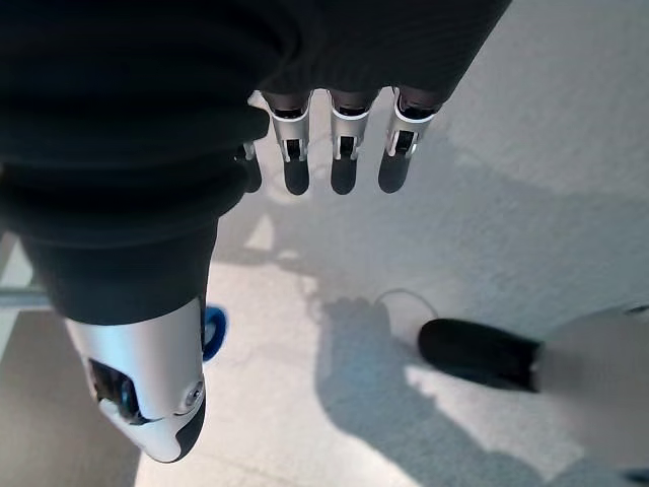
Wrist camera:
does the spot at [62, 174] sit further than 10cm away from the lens no
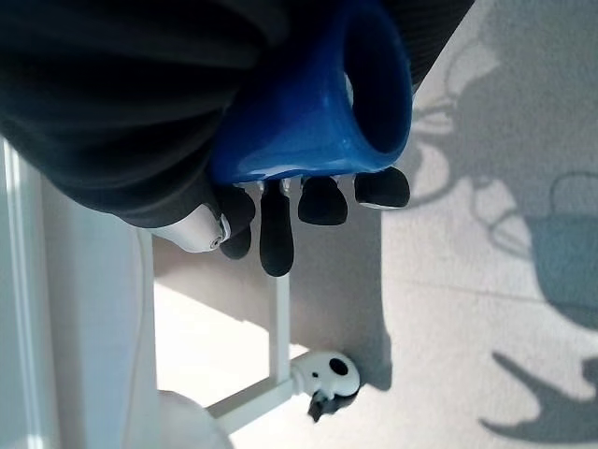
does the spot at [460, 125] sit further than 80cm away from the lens no
